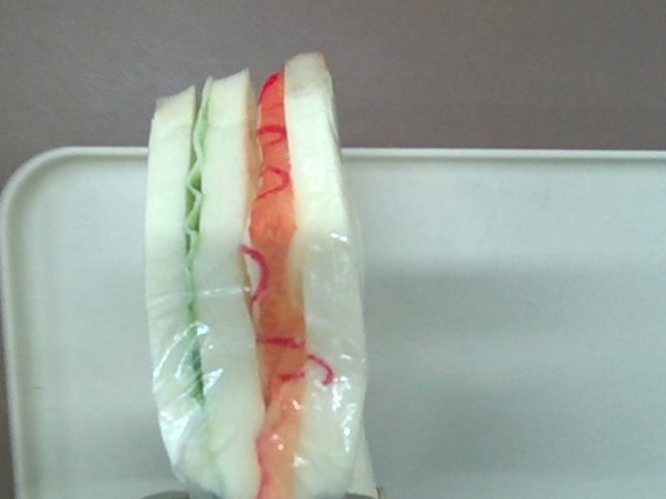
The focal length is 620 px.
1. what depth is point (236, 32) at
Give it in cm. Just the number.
25.8
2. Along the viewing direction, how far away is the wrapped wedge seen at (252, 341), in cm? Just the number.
11.9
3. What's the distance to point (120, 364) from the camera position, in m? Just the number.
0.267
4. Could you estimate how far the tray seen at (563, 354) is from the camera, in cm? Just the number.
28.2
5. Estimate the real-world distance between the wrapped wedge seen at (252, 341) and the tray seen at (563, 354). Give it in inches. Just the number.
8.0
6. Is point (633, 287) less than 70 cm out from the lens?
Yep.
